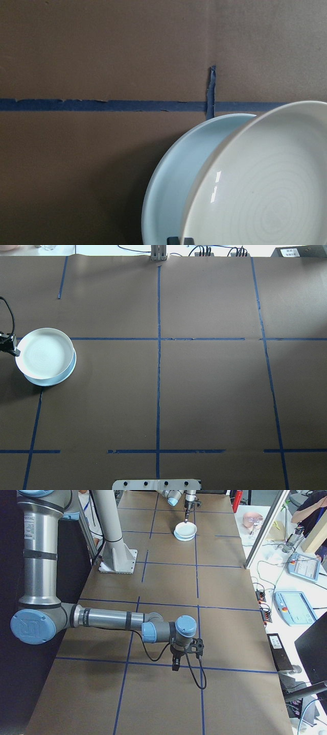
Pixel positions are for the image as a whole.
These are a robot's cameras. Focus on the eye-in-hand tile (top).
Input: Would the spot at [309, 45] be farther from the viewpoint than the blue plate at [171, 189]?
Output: Yep.
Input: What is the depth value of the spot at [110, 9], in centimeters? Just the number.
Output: 19.5
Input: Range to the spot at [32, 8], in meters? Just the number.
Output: 0.180
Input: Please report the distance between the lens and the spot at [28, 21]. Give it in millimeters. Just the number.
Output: 180
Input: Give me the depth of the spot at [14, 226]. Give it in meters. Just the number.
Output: 0.191
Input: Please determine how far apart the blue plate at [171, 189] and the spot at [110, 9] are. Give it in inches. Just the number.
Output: 6.2
